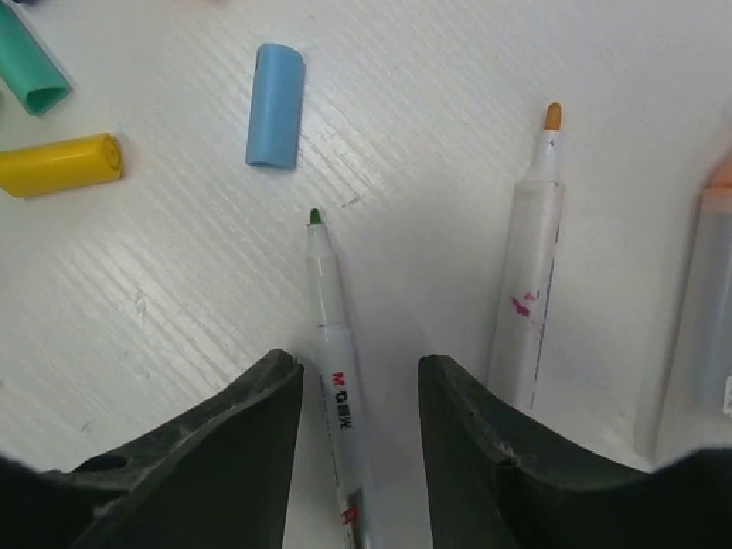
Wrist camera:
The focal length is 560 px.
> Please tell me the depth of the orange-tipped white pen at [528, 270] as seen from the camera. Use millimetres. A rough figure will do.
The camera sees the orange-tipped white pen at [528, 270] at a depth of 144 millimeters.
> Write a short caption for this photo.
A dark gripper reaches over a white table scattered with uncapped markers and colourful caps.
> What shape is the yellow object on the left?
A short cylinder
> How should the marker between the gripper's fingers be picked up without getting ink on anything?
Grip its white barrel, avoiding the tip
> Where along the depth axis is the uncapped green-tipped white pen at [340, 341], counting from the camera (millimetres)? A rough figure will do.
The distance from the camera to the uncapped green-tipped white pen at [340, 341] is 152 millimeters.
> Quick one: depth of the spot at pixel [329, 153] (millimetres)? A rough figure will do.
The spot at pixel [329, 153] is at a depth of 153 millimeters.
